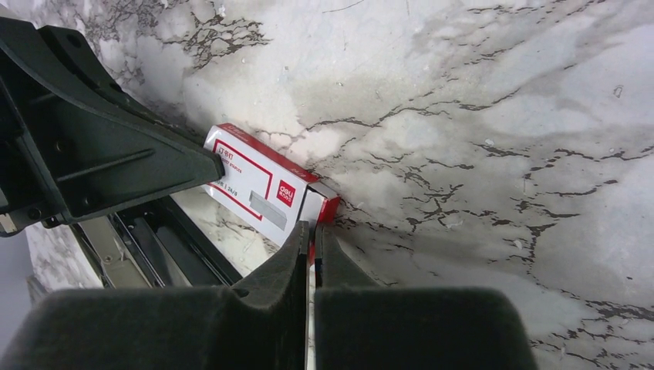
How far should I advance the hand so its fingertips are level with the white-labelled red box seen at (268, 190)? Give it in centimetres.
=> The approach-axis offset between the TCP and the white-labelled red box seen at (268, 190) is 2.2cm.
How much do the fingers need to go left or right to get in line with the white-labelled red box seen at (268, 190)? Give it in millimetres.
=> The sideways correction needed to align the end effector with the white-labelled red box seen at (268, 190) is 24mm left.
